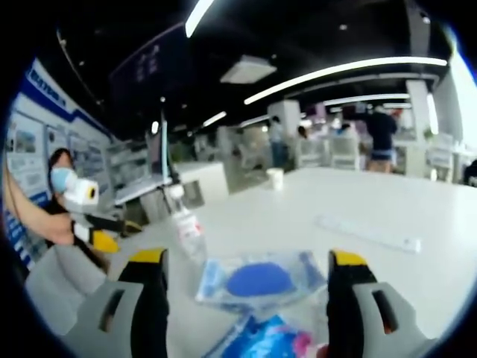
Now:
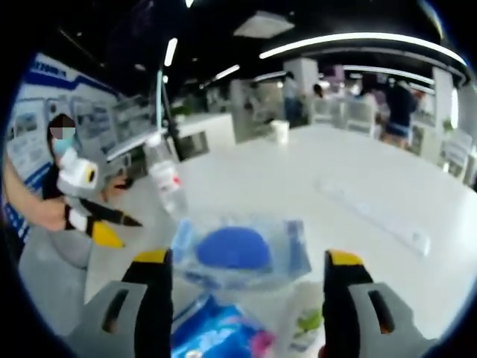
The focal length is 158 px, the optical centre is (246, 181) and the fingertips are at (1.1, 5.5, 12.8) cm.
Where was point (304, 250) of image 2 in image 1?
[317, 270]
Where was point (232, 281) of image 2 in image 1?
[264, 303]
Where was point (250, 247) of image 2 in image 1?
[272, 276]
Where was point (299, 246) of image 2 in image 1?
[313, 268]
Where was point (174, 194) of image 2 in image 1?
[196, 239]
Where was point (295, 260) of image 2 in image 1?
[312, 279]
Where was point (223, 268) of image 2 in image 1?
[254, 296]
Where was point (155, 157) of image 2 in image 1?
[177, 205]
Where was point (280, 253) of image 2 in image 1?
[299, 276]
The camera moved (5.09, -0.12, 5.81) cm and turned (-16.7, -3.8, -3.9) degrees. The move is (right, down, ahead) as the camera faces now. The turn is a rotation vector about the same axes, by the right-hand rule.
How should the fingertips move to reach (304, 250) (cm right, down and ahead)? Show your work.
Match in image 1: (317, 270)
Lens distortion: too large to triangulate
Estimated depth ≈ 18.3 cm
Right of the camera ≈ 7.6 cm
Down from the camera ≈ 9.0 cm
From the fingertips = (right, down, depth) - fingertips = (7.6, 9.0, 18.3) - (1.1, 5.5, 12.8) = (6.5, 3.5, 5.5) cm
Would closing now pinch that exact spot? no
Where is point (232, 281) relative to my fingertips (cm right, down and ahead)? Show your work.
Match in image 1: (264, 303)
Lens distortion: too large to triangulate
Estimated depth ≈ 17.4 cm
Right of the camera ≈ -1.8 cm
Down from the camera ≈ 12.8 cm
From the fingertips = (right, down, depth) - fingertips = (-1.8, 12.8, 17.4) - (1.1, 5.5, 12.8) = (-2.9, 7.3, 4.6) cm
Would closing now pinch that exact spot? no
